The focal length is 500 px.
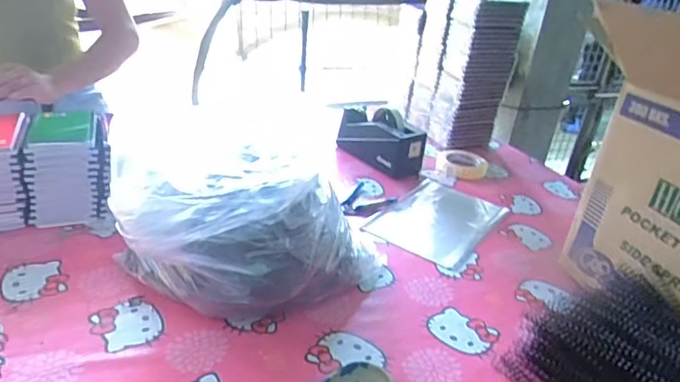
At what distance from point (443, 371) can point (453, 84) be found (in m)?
0.765

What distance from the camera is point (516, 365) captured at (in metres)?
0.584

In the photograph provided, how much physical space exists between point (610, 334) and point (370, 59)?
1.675 meters

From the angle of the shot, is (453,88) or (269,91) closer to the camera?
(453,88)

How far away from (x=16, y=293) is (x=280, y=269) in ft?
1.109

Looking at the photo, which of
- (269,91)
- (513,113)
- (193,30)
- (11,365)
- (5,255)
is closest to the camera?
(11,365)

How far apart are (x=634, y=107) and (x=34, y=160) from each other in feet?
2.698

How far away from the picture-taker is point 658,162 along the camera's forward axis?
59.6 centimetres

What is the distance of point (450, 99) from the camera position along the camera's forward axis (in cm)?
119.5

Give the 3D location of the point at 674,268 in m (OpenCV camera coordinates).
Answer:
(0.407, 0.095, 0.612)

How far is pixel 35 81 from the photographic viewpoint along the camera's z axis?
90.0 cm

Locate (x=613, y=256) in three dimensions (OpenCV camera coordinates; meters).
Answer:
(0.376, 0.090, 0.691)

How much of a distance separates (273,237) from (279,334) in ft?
0.402

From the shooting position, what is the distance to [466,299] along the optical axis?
703mm

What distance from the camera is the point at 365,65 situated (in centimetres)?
208.3

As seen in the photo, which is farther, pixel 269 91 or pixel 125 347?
pixel 269 91

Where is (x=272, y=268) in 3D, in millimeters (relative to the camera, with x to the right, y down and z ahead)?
(-76, 87, 565)

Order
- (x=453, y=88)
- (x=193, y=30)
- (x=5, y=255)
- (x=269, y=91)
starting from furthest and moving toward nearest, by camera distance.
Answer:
1. (x=269, y=91)
2. (x=193, y=30)
3. (x=453, y=88)
4. (x=5, y=255)

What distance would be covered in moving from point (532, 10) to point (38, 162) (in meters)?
1.971

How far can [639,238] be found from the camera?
2.156 feet

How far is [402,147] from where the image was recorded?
1.020 meters

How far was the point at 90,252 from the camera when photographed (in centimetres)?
70.5

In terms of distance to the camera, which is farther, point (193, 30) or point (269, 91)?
point (269, 91)
